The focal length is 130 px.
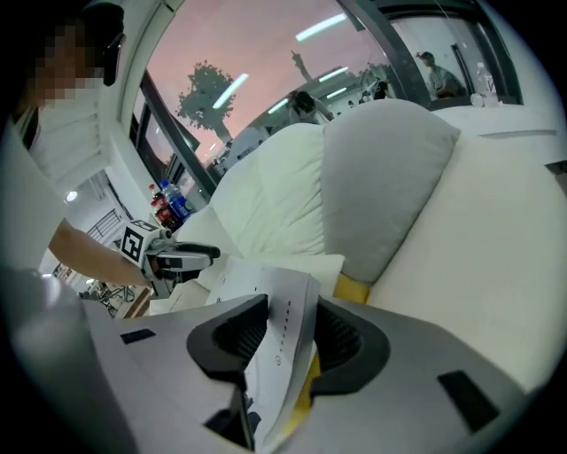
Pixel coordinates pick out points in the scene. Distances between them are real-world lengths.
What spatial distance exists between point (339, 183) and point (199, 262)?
11.54 inches

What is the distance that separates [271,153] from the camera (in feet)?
1.156

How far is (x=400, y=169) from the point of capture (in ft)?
0.404

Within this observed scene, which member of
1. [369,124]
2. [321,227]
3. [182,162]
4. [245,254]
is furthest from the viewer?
[182,162]

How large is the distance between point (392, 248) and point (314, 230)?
17.9 centimetres

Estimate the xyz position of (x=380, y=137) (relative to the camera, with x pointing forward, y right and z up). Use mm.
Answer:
(143, 130, 127)

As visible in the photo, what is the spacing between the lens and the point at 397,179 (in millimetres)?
129

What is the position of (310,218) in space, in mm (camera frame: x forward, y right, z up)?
(305, 54, 24)

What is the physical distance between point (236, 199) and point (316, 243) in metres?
0.292

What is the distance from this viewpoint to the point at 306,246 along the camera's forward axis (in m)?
0.329

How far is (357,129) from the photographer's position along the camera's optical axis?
7.06 inches

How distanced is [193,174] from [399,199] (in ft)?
5.056

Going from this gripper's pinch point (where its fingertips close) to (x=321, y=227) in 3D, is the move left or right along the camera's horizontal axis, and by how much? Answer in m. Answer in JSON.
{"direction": "right", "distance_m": 0.085}

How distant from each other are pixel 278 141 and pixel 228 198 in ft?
0.837

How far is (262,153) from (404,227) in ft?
1.324

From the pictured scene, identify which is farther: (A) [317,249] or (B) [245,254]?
(B) [245,254]

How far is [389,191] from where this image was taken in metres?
0.139

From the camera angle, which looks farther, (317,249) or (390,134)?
(317,249)

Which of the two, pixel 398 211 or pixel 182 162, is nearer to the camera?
pixel 398 211

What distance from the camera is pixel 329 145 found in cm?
24.7

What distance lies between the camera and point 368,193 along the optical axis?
0.167 meters

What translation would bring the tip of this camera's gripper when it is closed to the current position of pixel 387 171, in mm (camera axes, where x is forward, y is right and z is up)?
(32, 134, 126)

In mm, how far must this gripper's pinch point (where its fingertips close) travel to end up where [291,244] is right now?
244

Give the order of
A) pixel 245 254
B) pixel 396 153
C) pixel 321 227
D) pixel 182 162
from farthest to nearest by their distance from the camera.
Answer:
pixel 182 162 → pixel 245 254 → pixel 321 227 → pixel 396 153

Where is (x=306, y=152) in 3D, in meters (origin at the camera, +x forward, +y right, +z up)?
(0.288, 0.044, 0.179)

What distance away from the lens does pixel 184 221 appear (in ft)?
1.655
